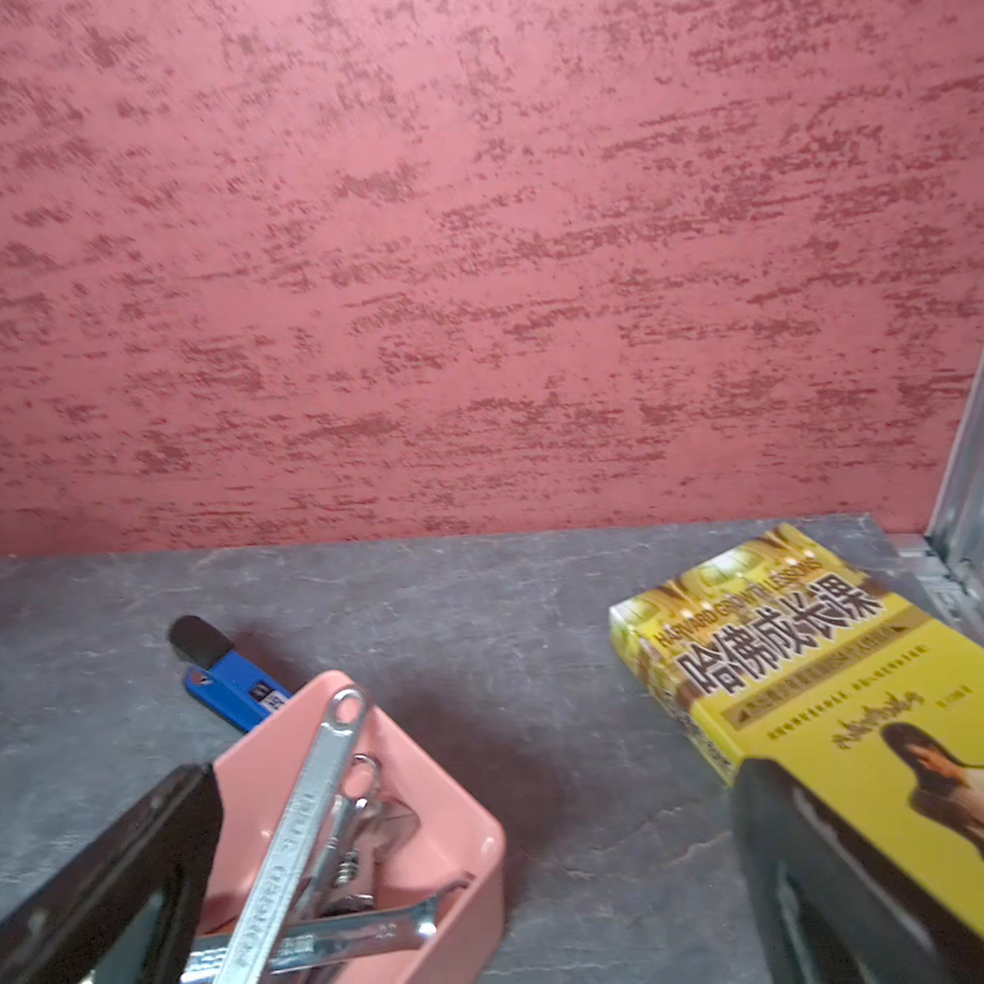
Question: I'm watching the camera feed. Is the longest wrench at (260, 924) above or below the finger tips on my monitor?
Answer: Below

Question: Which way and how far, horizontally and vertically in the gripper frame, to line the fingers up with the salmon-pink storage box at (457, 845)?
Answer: Left: 0.7 centimeters, down: 22.5 centimeters

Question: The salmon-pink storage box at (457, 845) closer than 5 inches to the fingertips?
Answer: No

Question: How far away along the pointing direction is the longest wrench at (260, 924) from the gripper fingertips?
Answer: 8.8 centimeters

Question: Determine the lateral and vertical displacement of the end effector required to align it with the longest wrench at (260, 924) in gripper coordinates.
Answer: Left: 10.1 centimeters, down: 21.1 centimeters

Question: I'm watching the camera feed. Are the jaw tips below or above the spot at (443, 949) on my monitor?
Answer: Above

